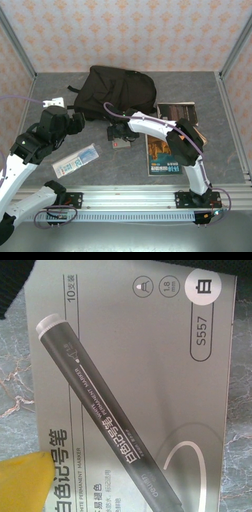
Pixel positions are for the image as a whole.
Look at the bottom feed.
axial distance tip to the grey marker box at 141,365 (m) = 0.01
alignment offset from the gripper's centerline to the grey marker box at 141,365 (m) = left 0.01, then up 0.04
